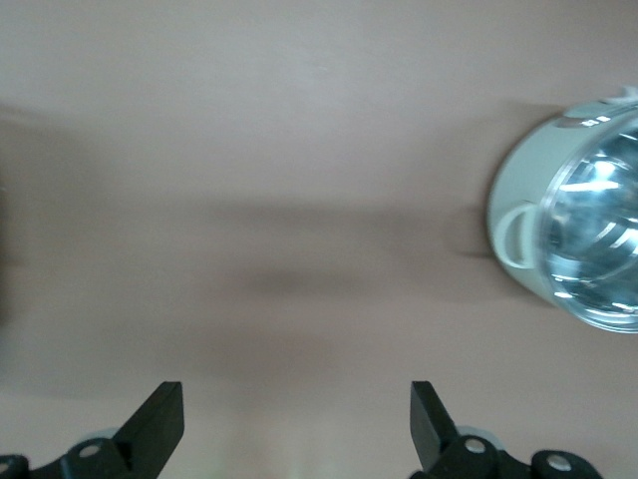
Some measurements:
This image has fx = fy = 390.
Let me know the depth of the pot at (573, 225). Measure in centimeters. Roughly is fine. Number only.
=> 50
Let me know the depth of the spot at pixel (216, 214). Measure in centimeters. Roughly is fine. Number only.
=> 51
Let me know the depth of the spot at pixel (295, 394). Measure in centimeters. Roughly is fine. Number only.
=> 60
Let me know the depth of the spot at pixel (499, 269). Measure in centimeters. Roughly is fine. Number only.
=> 55
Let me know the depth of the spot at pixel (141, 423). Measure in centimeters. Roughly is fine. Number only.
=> 12
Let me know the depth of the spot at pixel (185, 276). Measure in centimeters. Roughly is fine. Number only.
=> 54
